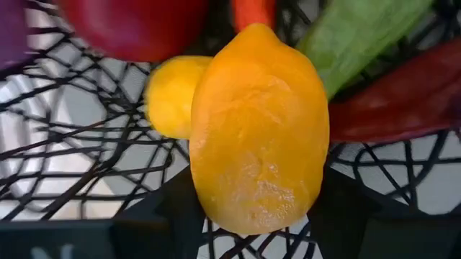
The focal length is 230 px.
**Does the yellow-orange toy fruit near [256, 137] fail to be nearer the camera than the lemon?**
No

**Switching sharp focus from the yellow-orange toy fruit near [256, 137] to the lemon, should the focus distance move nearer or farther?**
Farther

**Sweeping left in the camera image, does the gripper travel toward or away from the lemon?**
Toward

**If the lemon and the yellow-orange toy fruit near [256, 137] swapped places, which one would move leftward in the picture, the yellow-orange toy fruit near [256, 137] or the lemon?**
The yellow-orange toy fruit

